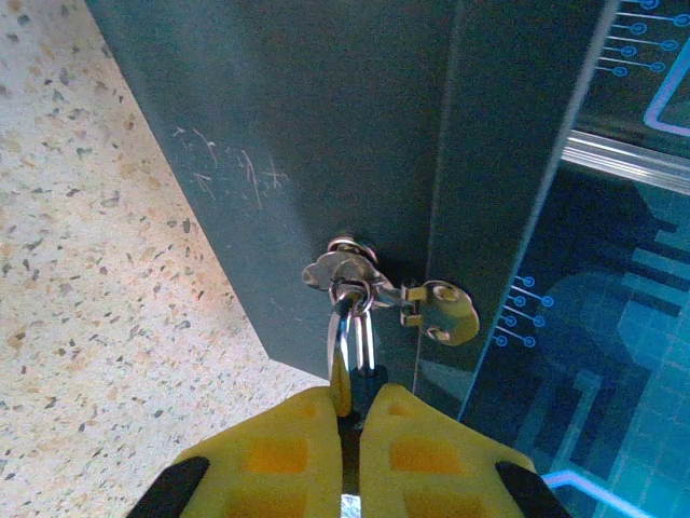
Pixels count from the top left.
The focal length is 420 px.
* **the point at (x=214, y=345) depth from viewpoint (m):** 0.168
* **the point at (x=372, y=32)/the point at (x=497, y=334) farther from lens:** point at (x=497, y=334)
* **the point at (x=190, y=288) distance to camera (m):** 0.143
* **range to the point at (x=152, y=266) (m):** 0.125
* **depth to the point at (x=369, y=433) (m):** 0.070
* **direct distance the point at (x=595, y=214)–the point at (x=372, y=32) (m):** 0.785
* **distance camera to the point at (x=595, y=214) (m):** 0.715
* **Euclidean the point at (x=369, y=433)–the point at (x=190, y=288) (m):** 0.095
